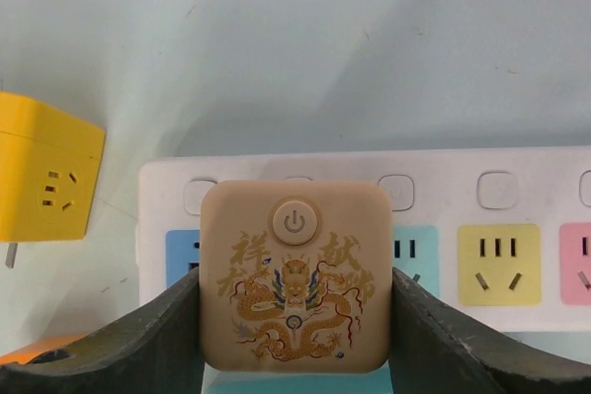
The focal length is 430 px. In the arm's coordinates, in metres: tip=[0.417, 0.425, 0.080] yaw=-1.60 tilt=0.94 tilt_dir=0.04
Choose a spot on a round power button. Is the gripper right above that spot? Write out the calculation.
Round power button: pixel (295, 217)
Where the gripper would land: (296, 278)
Gap right in the image ≈ 0.002 m
Gap up in the image ≈ 0.019 m
Image right, in the arm's axes = (cos(yaw), sin(yaw)) = (cos(-1.60), sin(-1.60)) = (-0.029, -1.000)
Image up, in the arm's axes = (-sin(yaw), cos(yaw)) = (1.000, -0.029)
Move = gap right · image right + gap up · image up = 0.002 · (-0.029, -1.000) + 0.019 · (1.000, -0.029) = (0.019, -0.003) m
Target = tip + move = (0.417, 0.425) + (0.019, -0.003) = (0.436, 0.422) m
Length of the move = √(0.019² + (-0.003)²) = 0.019 m
Lined up (within 0.02 m)? 0.019 < 0.02, so yes
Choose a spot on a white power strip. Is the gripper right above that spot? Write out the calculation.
White power strip: pixel (548, 188)
Where the gripper would land: (296, 278)
Gap right in the image ≈ 0.102 m
Gap up in the image ≈ 0.037 m
Image right, in the arm's axes = (cos(yaw), sin(yaw)) = (cos(-1.60), sin(-1.60)) = (-0.029, -1.000)
Image up, in the arm's axes = (-sin(yaw), cos(yaw)) = (1.000, -0.029)
Move = gap right · image right + gap up · image up = 0.102 · (-0.029, -1.000) + 0.037 · (1.000, -0.029) = (0.034, -0.103) m
Target = tip + move = (0.417, 0.425) + (0.034, -0.103) = (0.451, 0.322) m
Length of the move = √(0.034² + (-0.103)²) = 0.108 m
Lined up (within 0.02 m)? 0.108 ≥ 0.02, so no
